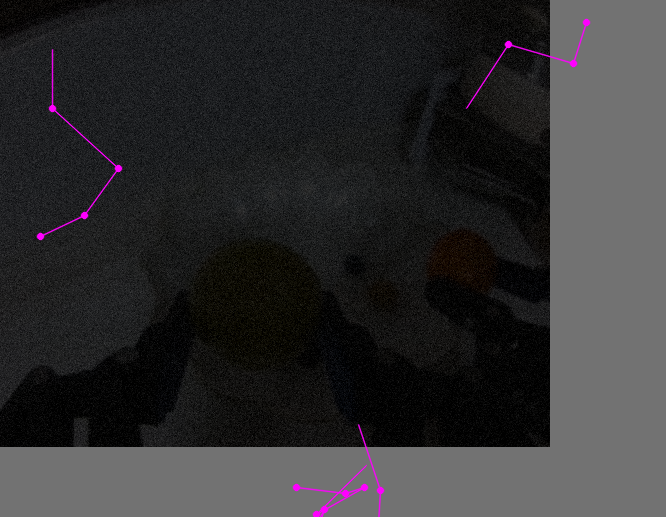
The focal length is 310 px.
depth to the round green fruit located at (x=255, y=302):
86 mm.
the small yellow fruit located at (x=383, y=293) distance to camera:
277 mm.
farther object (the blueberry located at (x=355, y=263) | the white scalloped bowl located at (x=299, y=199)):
The white scalloped bowl.
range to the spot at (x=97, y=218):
288 mm.
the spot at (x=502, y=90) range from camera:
298 mm.
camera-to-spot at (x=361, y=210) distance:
345 mm.
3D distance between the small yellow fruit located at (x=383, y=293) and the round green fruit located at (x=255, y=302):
225 mm.
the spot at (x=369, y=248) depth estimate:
330 mm.
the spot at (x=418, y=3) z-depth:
376 mm.
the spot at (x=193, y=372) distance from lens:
242 mm.
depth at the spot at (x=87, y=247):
288 mm.
